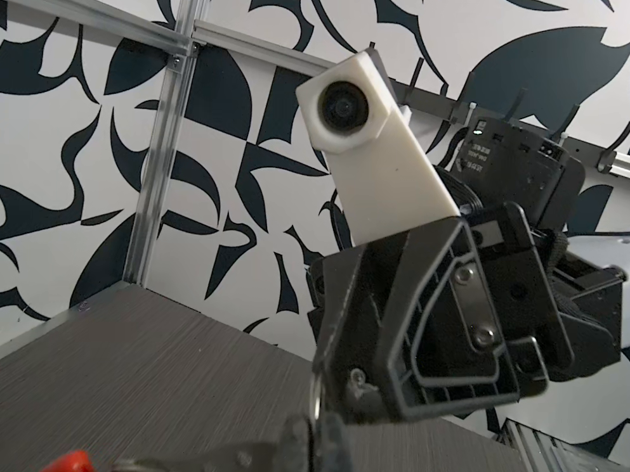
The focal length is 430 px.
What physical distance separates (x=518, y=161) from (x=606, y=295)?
103 mm

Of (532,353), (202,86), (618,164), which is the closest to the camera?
(532,353)

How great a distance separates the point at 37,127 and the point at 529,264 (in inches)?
22.40

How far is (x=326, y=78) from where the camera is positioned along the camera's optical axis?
0.17 metres

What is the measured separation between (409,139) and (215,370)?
1.810ft

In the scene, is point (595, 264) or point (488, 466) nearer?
point (595, 264)

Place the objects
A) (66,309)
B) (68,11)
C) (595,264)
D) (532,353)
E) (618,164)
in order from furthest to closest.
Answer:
(66,309)
(618,164)
(68,11)
(595,264)
(532,353)

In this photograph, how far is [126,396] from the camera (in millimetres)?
546

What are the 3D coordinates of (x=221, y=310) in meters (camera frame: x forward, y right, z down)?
(0.841, -0.183, 0.132)

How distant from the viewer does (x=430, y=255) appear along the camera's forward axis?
0.15 meters

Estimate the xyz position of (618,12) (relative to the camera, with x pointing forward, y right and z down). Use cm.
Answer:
(60.8, 44.5, -30.9)

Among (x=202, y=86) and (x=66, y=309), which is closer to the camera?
(x=66, y=309)

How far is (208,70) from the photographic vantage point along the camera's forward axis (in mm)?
742

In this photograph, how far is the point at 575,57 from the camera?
2.072 feet

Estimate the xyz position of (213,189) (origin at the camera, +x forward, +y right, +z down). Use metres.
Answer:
(0.789, -0.189, -0.085)

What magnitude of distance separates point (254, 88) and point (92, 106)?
26.5 cm

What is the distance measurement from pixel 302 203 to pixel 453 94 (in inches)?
12.03

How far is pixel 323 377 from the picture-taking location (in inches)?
4.74

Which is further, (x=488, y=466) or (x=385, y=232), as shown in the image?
(x=488, y=466)

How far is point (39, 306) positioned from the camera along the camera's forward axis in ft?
2.06

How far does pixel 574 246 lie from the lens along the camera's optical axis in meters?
0.30

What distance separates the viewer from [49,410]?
492mm

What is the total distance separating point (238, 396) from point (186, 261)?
31.0cm
